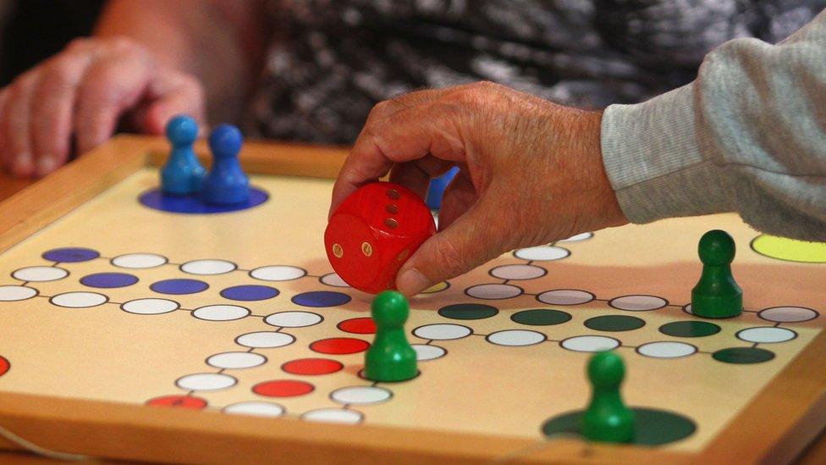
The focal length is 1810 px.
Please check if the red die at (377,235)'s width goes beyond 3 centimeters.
Yes
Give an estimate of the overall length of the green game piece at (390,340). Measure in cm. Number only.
3.7
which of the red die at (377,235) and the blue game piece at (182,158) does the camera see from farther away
blue game piece
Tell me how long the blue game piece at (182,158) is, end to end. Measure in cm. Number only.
4.5
